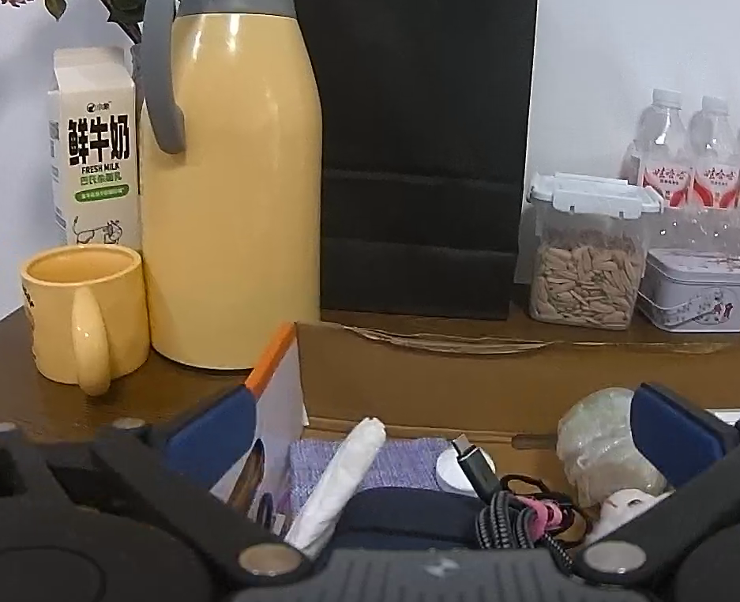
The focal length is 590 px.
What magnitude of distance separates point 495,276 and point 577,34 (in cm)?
27.4

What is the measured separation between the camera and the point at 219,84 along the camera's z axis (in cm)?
35.5

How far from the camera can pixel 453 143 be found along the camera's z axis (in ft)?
1.599

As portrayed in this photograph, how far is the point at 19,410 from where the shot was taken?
34.1 centimetres

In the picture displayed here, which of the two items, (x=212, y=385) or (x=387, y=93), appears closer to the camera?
(x=212, y=385)

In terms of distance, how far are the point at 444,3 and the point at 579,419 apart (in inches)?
14.01

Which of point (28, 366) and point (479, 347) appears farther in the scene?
point (28, 366)

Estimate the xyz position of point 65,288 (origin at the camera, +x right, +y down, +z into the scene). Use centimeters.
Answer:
(-20.1, -0.4, 35.1)

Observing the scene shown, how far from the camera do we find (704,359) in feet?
1.013

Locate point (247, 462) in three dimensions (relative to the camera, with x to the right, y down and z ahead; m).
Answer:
(-0.054, 0.071, 0.249)

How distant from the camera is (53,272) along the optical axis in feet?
1.331

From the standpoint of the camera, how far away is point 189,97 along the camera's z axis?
1.155 ft

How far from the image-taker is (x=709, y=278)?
1.585 ft

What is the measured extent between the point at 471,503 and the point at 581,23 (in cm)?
50.7

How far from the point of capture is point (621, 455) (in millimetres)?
247

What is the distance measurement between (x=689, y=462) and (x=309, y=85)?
1.212ft

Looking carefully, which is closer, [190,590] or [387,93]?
[190,590]
